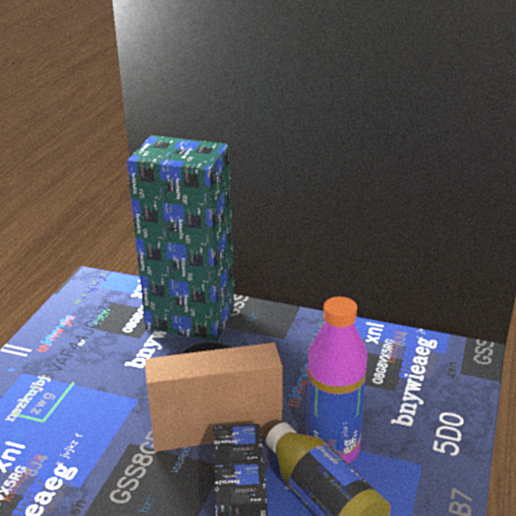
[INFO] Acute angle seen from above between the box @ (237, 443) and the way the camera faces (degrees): 3
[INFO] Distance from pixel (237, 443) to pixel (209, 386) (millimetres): 62
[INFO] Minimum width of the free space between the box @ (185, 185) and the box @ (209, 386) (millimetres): 130
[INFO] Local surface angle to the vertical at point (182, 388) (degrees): 0
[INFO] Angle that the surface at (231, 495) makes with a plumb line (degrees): 90
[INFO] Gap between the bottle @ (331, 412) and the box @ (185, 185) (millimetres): 189
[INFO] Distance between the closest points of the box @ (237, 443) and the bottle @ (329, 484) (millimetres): 5
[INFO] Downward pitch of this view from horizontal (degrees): 33
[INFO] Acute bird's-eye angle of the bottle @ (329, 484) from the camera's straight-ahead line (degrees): 35
